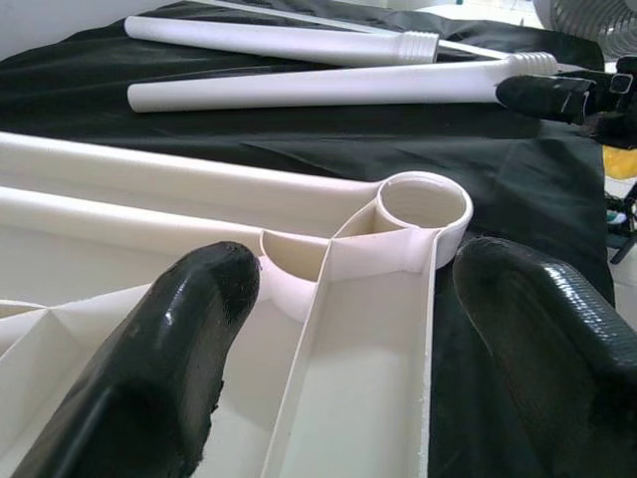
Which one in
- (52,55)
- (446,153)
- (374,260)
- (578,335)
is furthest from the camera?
(52,55)

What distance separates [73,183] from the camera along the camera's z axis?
296 mm

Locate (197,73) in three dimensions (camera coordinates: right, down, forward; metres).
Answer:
(-0.151, -0.196, 0.481)

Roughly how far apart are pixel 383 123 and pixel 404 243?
208 mm

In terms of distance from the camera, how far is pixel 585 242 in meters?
0.300

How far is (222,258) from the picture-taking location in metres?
0.084

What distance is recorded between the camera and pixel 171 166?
0.281m

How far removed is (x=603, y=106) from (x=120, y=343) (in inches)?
14.08

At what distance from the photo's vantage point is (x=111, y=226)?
25.9cm

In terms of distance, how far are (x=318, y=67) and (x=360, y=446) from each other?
433 millimetres

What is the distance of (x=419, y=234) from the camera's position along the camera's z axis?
23.6 centimetres

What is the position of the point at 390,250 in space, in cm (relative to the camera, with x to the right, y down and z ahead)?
(3.9, 0.8, 23.7)

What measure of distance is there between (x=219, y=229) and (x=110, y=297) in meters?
0.069

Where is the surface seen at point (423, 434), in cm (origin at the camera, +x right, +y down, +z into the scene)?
(4.2, 8.4, 17.2)

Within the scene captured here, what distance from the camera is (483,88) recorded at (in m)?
0.408

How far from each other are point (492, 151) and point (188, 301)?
362mm

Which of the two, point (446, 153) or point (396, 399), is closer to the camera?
point (396, 399)

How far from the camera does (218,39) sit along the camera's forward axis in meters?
0.506

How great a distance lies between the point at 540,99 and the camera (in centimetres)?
32.5

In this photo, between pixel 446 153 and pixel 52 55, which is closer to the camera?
pixel 446 153

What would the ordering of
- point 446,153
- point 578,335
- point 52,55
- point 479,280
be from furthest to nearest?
point 52,55 → point 446,153 → point 479,280 → point 578,335

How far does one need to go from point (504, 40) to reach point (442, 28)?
0.104m

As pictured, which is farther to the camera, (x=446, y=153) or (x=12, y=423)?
(x=446, y=153)
